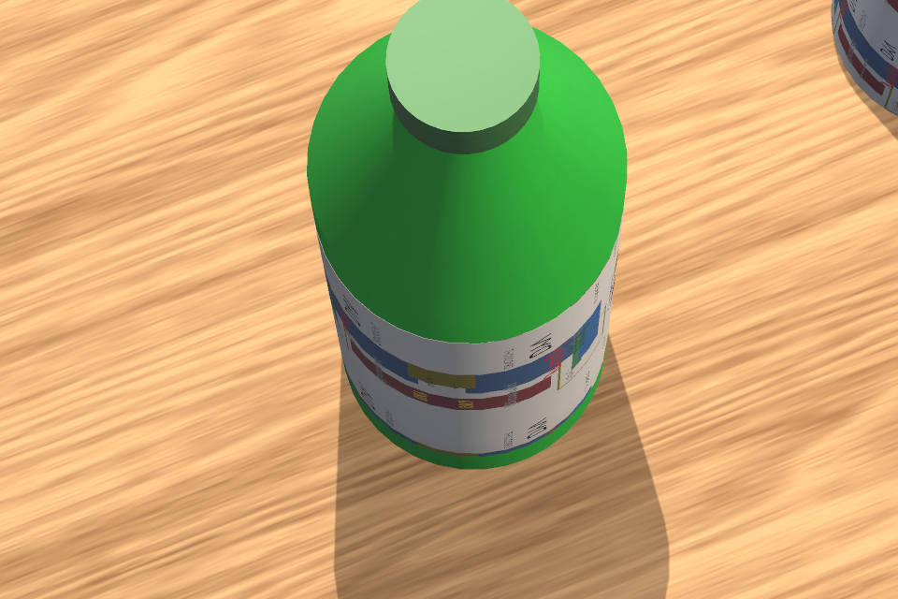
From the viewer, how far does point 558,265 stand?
611mm

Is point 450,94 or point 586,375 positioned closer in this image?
point 450,94

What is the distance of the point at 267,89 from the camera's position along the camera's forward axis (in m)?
0.782

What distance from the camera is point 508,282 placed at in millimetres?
608

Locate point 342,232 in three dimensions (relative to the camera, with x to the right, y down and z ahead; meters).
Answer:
(-0.022, -0.014, 0.614)

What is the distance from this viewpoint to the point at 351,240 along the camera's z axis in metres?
0.613

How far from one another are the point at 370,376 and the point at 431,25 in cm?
15.2

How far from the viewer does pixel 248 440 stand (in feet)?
2.475

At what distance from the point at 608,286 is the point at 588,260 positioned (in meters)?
0.051

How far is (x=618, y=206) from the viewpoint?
2.033 feet

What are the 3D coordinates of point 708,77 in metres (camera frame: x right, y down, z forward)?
(0.070, -0.060, 0.780)

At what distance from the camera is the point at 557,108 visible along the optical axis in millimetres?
596

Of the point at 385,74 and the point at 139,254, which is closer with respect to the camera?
the point at 385,74

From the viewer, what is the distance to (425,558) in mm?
745

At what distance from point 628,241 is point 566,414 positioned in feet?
0.195

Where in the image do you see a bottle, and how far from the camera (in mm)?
(470, 231), 596 mm

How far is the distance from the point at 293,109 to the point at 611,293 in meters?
0.135

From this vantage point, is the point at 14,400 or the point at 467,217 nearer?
the point at 467,217
